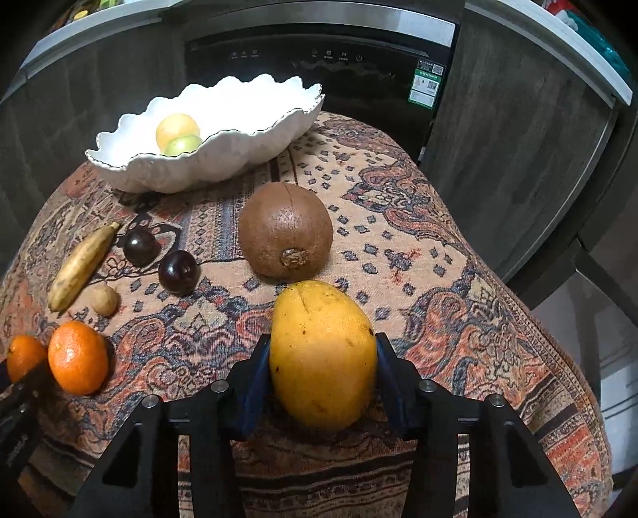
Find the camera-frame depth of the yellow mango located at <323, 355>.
9.1 centimeters
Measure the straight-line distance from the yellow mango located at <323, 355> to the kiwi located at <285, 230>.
6.6 centimeters
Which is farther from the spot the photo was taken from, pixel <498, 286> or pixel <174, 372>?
Pixel <498, 286>
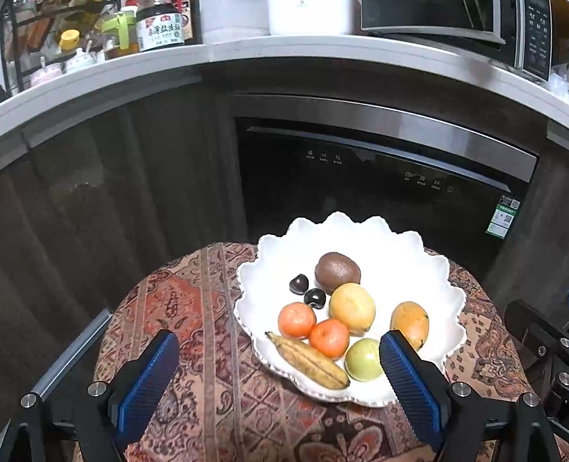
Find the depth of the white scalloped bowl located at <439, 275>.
33.2 centimeters
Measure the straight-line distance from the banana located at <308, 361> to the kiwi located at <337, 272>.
12.9 centimeters
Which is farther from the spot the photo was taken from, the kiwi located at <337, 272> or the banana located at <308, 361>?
The kiwi
